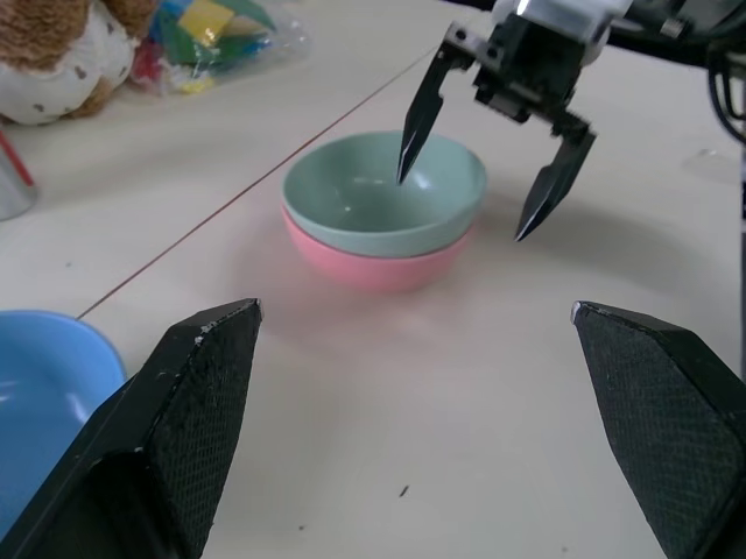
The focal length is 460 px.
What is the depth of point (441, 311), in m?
0.304
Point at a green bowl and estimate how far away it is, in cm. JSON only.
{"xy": [345, 198], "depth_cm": 33.8}
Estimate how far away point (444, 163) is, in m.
0.319
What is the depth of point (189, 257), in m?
0.323
